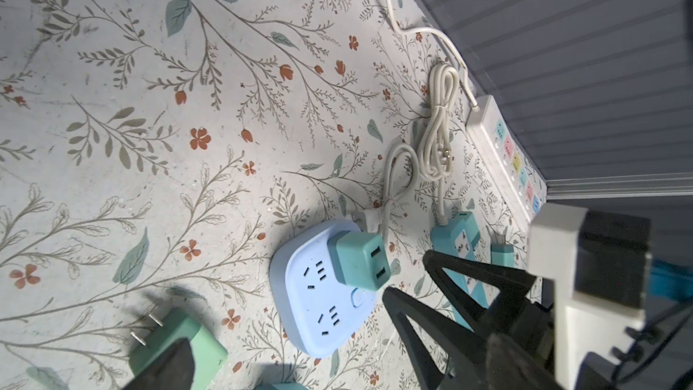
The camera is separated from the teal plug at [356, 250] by 25 cm.
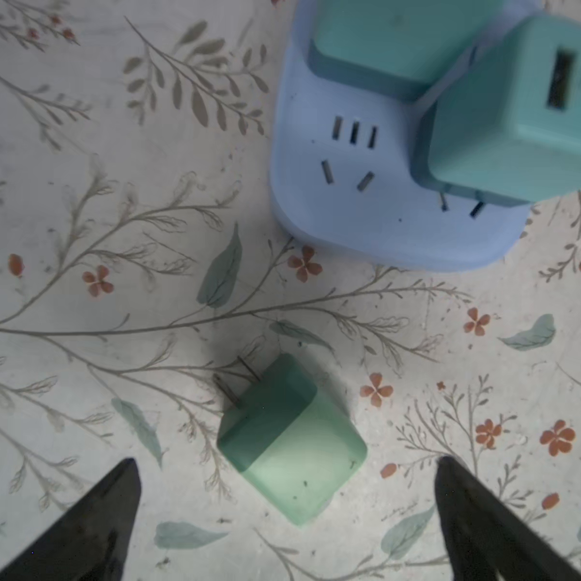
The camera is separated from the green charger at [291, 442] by 12 cm.
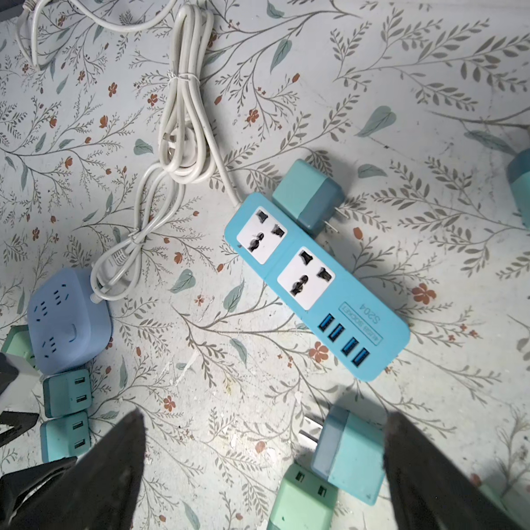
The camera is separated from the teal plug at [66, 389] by 32 cm.
